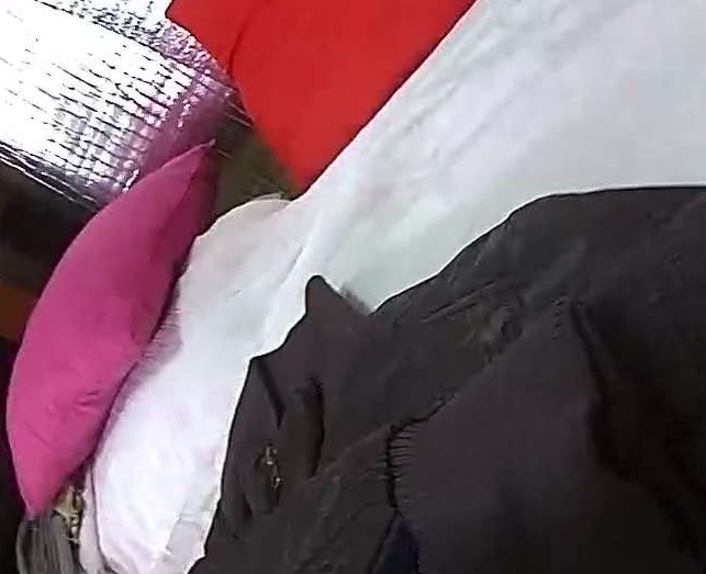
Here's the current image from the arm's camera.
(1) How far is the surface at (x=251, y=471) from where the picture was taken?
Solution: Approximately 40.7 centimeters.
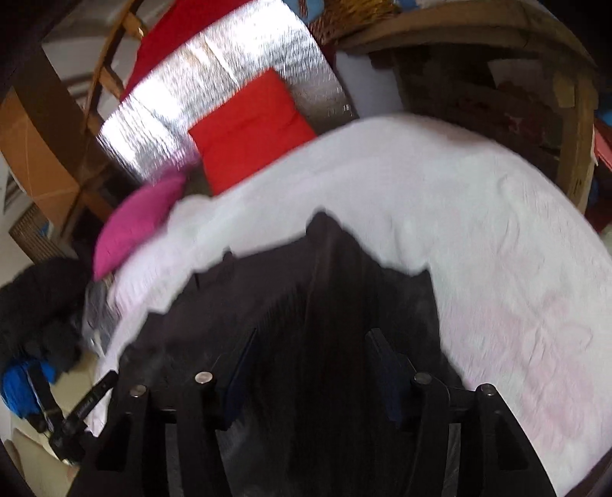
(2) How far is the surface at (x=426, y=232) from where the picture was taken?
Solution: Approximately 24.9 centimeters.
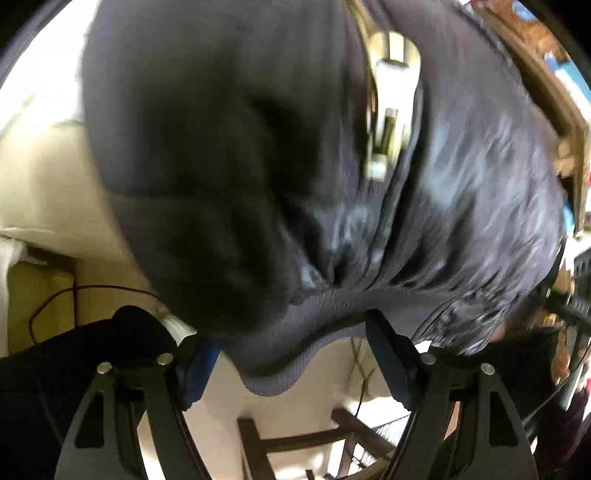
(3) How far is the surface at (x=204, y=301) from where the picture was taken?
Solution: Approximately 7.8 centimeters.
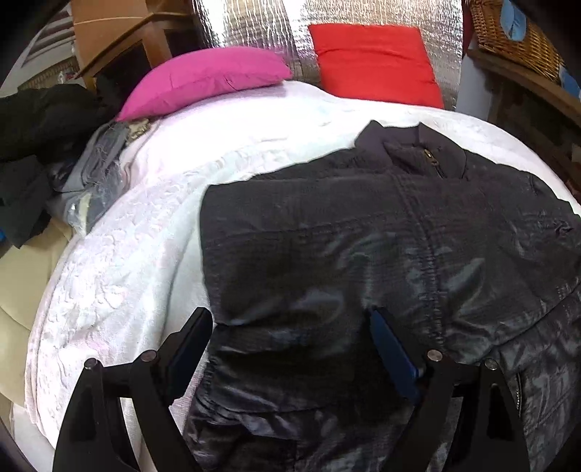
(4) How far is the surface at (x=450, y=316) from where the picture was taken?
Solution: Approximately 9.6 centimeters.
